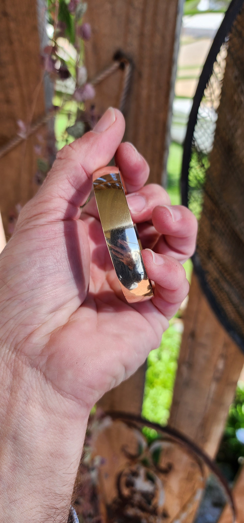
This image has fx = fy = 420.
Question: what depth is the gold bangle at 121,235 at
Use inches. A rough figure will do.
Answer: 8 inches

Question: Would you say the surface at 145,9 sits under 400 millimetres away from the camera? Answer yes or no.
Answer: yes

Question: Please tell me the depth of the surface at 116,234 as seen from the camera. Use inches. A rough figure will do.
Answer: 8 inches

